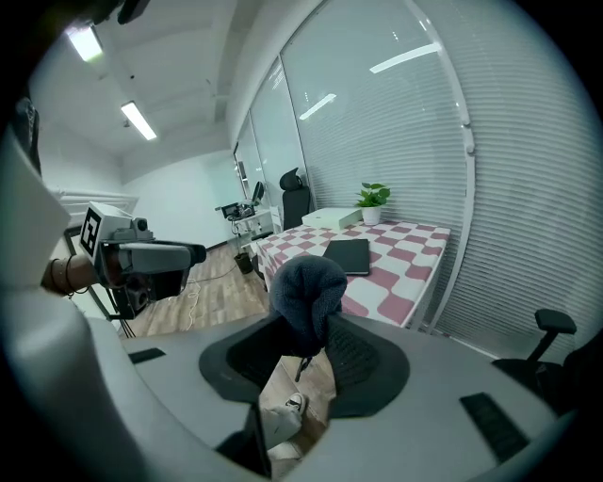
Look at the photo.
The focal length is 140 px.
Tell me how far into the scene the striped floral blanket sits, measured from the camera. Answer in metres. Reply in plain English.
This photo doesn't show any striped floral blanket.
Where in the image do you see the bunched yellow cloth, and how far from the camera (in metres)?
I don't see the bunched yellow cloth anywhere in the frame.
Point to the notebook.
(349, 255)
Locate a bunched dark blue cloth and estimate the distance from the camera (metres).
(307, 287), 0.10 m
